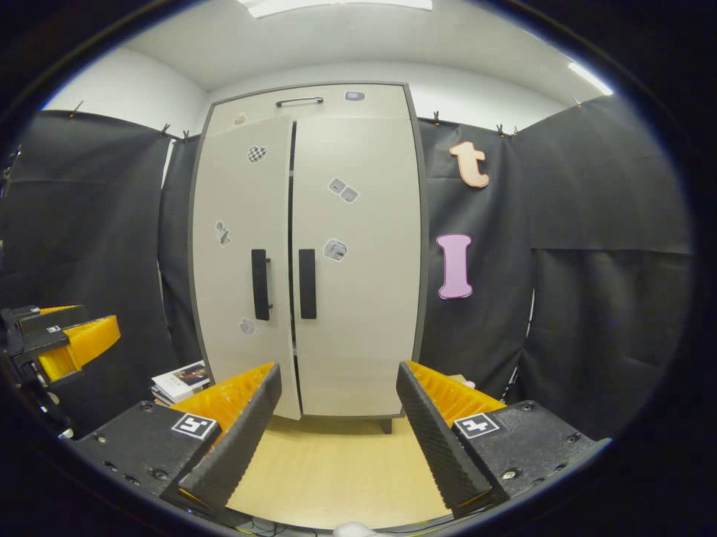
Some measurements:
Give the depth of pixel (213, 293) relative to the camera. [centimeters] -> Approximately 44.4 cm.
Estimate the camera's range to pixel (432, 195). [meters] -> Approximately 1.005 m.
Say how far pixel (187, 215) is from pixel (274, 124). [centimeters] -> Approximately 85.3 cm.
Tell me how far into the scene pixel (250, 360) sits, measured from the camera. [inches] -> Approximately 17.7 in.
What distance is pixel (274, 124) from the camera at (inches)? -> Approximately 15.6 in.
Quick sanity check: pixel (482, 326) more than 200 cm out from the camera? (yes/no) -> No.
